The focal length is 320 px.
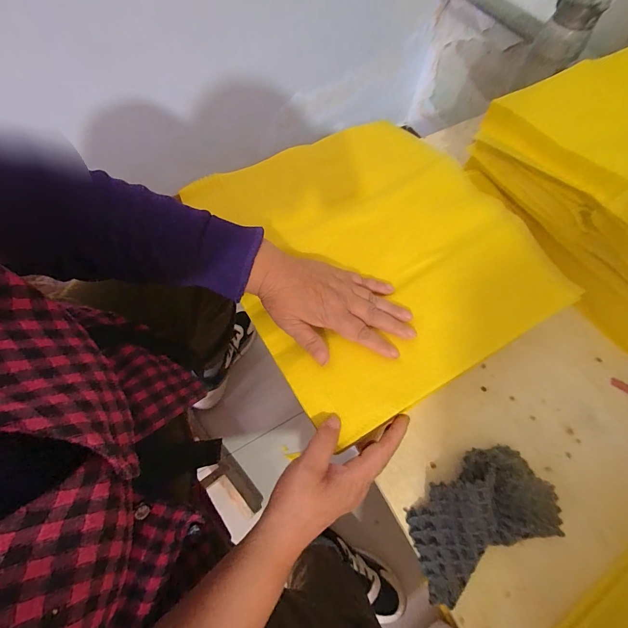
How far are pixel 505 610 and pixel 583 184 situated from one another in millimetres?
437

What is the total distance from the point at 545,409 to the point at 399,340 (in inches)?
8.05

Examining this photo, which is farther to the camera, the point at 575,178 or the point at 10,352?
the point at 575,178

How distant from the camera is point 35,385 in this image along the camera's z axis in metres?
0.187

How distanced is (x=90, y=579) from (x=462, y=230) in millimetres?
428

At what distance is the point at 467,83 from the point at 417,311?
80.7 cm

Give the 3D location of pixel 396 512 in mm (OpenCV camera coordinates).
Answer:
(81, 195, 319)

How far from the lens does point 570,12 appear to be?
0.467 m

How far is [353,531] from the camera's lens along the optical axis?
0.693 meters

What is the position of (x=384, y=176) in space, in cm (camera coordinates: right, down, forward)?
(8.9, -17.5, 41.4)

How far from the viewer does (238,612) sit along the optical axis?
0.752 ft

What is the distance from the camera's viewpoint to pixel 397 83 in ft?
3.131

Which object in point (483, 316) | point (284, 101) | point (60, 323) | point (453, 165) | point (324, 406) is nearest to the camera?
point (60, 323)

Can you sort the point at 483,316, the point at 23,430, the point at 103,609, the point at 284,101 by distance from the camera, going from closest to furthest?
1. the point at 23,430
2. the point at 103,609
3. the point at 483,316
4. the point at 284,101

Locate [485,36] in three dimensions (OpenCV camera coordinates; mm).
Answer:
(388, -626, 733)

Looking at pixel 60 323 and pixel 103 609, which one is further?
pixel 60 323

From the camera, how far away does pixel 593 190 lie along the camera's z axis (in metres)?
0.357

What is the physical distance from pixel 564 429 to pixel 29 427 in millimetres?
472

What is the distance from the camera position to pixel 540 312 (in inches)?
13.27

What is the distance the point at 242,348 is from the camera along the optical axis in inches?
31.49

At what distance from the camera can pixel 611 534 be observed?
317mm

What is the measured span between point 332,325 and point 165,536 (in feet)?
0.747

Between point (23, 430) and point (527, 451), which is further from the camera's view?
point (527, 451)
